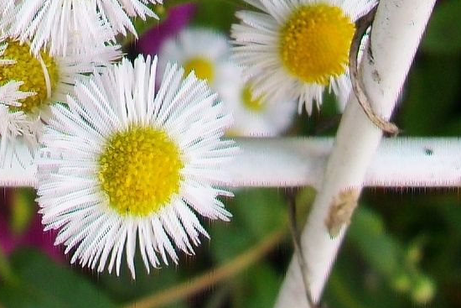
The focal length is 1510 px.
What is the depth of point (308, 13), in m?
0.16
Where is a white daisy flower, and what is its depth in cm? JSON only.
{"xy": [134, 165], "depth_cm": 14.4}
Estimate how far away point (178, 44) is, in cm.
23.4
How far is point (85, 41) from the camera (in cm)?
14.4
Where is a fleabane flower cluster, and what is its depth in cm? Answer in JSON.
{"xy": [34, 82], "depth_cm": 14.7}
